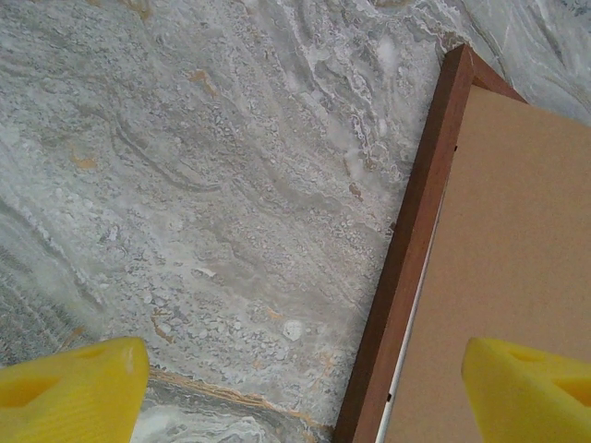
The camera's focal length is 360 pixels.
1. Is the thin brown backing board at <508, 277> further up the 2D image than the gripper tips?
yes
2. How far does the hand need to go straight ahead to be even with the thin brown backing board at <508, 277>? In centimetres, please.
about 11.5 cm
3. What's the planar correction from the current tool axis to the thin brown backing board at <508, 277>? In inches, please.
right 4.9 in; down 2.1 in
